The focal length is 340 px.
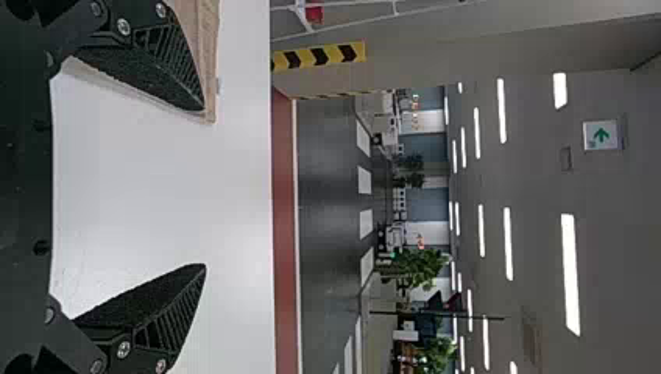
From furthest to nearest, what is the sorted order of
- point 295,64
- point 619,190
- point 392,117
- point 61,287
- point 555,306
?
point 392,117 > point 555,306 > point 619,190 > point 295,64 > point 61,287

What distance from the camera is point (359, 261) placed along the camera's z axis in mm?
6619

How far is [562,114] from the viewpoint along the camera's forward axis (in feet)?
12.217

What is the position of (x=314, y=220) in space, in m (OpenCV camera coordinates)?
(-0.238, 0.389, 3.776)

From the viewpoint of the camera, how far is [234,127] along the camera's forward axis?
52.7cm

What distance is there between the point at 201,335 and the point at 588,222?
3.818m

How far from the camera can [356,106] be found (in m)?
6.894

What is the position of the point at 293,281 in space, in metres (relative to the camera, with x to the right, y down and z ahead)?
(-0.378, 0.868, 3.067)

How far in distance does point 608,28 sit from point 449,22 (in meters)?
0.890

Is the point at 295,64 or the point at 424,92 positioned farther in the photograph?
the point at 424,92

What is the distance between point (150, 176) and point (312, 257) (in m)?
3.370

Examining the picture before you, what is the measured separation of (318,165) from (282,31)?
198.3cm

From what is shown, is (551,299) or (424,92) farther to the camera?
(424,92)

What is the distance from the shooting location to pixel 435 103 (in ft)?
32.940

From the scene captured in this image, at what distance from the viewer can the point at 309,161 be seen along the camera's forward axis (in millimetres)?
3684

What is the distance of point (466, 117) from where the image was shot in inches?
365.03

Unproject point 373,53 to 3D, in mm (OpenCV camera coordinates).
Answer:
(244, -852, 2181)

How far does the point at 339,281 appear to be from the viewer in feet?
15.870

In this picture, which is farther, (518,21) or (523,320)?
(523,320)

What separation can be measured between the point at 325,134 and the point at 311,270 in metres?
1.772

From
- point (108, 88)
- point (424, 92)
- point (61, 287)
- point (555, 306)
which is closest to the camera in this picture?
point (61, 287)

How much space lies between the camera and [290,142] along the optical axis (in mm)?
3113

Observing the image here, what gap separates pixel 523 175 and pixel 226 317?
5.587m
